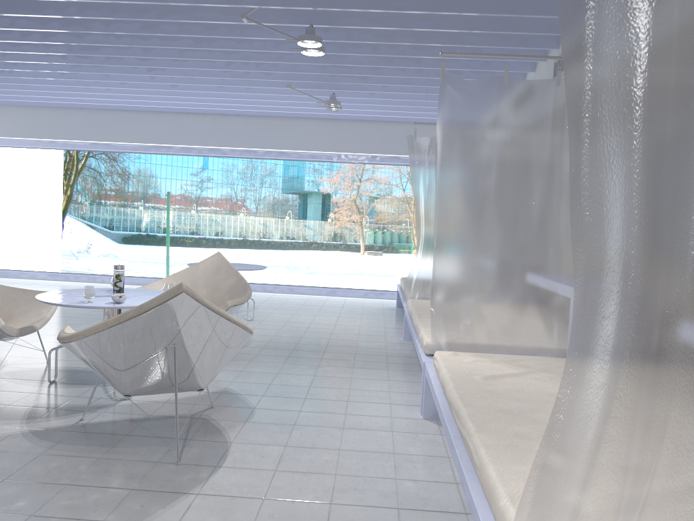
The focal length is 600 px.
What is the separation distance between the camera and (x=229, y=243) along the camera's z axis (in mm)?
10194

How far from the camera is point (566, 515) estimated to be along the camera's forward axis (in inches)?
42.8

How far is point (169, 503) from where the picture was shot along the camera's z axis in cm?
217

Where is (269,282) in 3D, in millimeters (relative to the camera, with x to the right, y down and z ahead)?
(-1317, 374, 10198)

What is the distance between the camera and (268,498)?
224cm

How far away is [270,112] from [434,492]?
22.0 feet

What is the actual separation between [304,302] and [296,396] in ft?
13.7

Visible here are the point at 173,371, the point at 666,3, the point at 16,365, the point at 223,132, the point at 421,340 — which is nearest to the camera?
the point at 666,3

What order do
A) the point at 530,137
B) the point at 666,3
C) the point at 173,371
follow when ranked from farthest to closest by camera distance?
1. the point at 530,137
2. the point at 173,371
3. the point at 666,3

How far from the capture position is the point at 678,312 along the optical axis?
1078 millimetres

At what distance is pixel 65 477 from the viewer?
2339 millimetres

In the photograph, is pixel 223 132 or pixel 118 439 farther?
pixel 223 132

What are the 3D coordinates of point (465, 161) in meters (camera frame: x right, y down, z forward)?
(0.63, -0.53, 3.22)

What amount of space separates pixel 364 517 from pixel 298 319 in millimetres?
4296

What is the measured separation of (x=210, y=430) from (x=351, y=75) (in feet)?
13.8

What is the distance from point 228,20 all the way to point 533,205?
262 centimetres

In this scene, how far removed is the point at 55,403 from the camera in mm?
3221

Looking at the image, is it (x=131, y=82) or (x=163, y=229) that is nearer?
(x=131, y=82)

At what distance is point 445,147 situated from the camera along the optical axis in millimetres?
3216

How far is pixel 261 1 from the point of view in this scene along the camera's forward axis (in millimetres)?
4008

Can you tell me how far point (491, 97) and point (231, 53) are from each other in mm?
3041

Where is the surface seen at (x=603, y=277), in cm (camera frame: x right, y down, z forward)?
(47, 3, 110)

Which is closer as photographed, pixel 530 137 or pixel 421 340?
pixel 530 137
